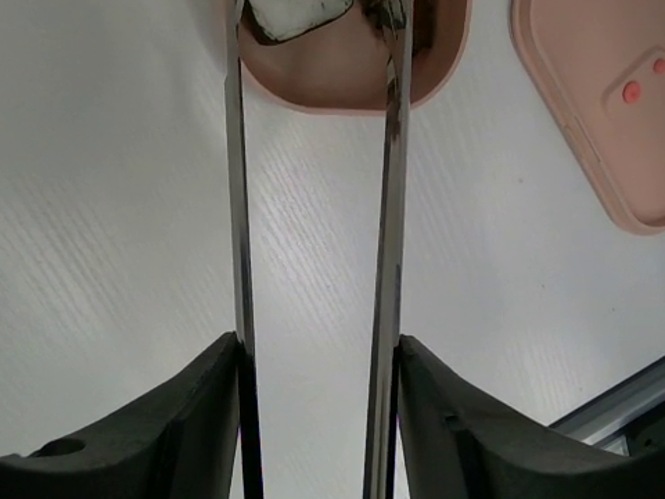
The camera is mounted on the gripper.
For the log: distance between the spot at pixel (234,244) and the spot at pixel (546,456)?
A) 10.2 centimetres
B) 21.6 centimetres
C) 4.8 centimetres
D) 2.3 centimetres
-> B
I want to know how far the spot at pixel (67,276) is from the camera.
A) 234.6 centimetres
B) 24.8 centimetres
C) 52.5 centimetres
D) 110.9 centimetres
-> B
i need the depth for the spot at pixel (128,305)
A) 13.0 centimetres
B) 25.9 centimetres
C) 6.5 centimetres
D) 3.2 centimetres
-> B
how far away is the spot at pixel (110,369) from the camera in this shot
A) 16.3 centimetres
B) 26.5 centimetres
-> B
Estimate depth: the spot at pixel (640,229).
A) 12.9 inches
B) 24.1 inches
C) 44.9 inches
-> A
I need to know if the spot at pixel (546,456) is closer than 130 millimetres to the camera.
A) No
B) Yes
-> B
